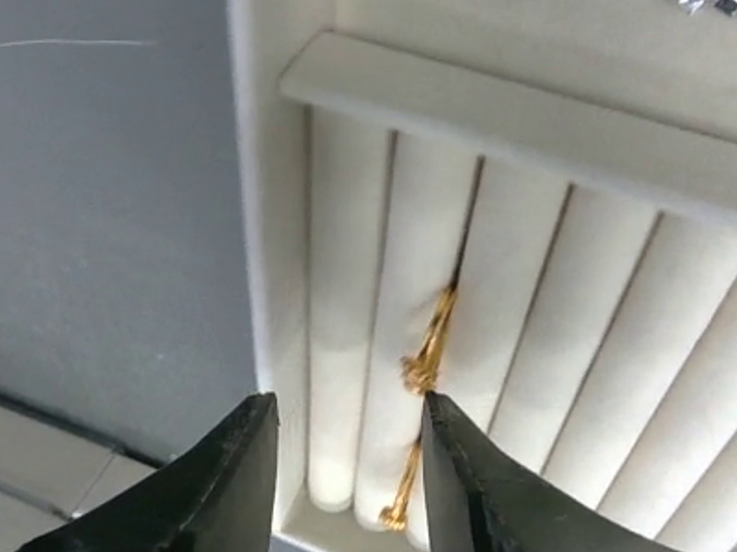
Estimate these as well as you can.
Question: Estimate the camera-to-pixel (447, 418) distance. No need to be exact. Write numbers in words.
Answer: thirteen centimetres

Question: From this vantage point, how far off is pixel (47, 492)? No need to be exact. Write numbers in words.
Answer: twenty-seven centimetres

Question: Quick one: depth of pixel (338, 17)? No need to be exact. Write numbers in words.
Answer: twelve centimetres

